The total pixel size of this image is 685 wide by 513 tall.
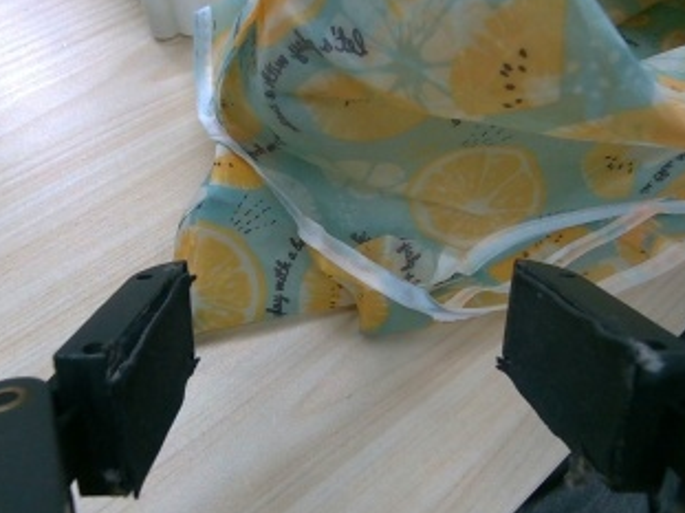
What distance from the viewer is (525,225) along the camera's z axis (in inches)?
7.36

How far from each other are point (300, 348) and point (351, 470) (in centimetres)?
4.3

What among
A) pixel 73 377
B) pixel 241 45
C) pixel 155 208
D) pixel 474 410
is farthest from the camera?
pixel 155 208

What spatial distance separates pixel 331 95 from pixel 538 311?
74 mm

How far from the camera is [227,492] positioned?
147 millimetres

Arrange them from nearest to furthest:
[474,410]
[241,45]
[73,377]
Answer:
[73,377]
[241,45]
[474,410]

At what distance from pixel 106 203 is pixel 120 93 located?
0.07 meters

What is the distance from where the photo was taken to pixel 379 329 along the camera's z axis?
165mm

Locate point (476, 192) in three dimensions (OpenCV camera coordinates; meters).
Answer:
(0.046, -0.022, 0.169)

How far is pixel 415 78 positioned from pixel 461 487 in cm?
12.5

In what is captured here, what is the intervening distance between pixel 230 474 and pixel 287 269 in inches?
2.71

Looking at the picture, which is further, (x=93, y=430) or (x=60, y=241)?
(x=60, y=241)

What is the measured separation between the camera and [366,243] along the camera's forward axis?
0.17 m

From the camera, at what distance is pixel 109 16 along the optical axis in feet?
0.82

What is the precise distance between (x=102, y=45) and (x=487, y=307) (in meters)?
0.23

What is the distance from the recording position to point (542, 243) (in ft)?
0.64

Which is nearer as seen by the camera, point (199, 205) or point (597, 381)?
point (597, 381)

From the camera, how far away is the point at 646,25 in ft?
0.86

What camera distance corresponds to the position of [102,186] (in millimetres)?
195

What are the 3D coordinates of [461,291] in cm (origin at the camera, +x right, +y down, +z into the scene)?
(4.4, 1.3, 18.1)

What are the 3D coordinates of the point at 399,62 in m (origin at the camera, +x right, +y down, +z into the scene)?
(0.012, -0.040, 0.101)

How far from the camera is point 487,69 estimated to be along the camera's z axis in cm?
9.1

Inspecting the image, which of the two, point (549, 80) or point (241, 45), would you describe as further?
point (241, 45)
